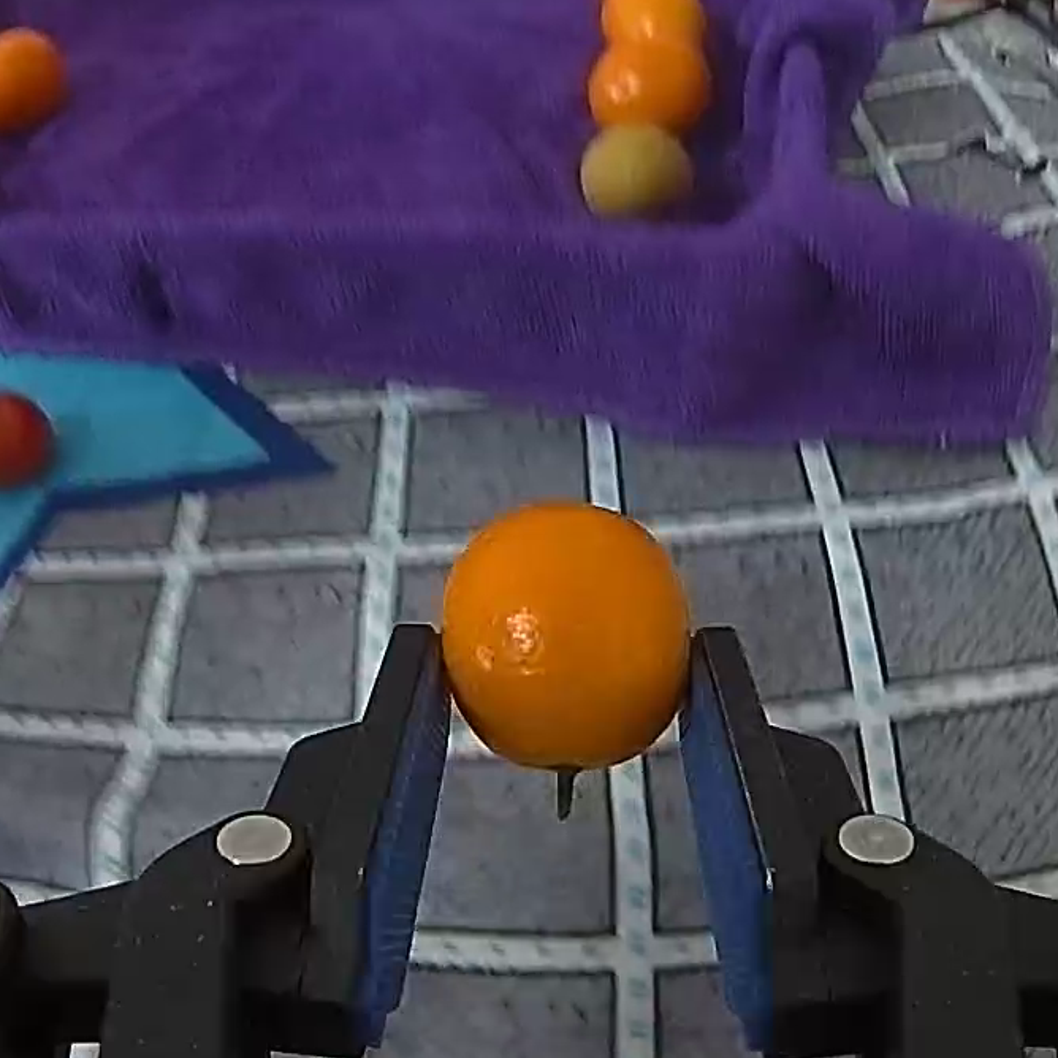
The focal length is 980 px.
Jaw opening for the orange at (x=566, y=604)? (Unit: centimetres) -> ~2.9 cm.
How far does the orange at (x=566, y=604) sit from the purple towel at (x=311, y=154)? (Unit: centimetres) -> ~20.3 cm.
Between the orange at (x=566, y=604) and the purple towel, which is nearer the lens? -> The orange.
